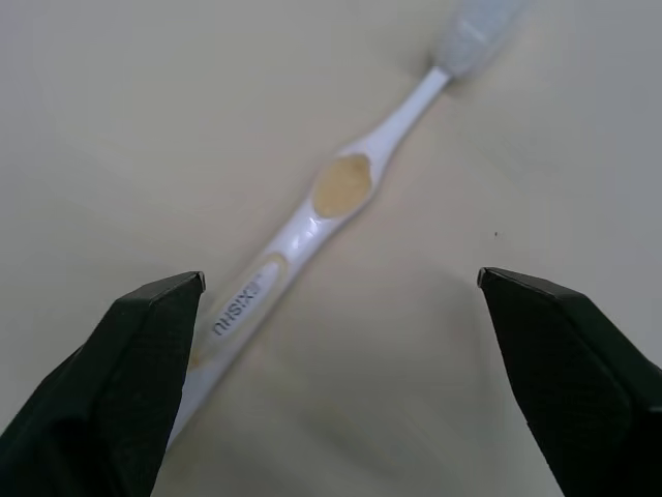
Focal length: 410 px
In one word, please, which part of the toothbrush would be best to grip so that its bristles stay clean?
Handle

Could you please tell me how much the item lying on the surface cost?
Sorry, I can't tell its price.

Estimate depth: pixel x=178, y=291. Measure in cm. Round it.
8 cm.

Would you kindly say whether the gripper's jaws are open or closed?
The gripper's jaws are open, with a wide gap between them.

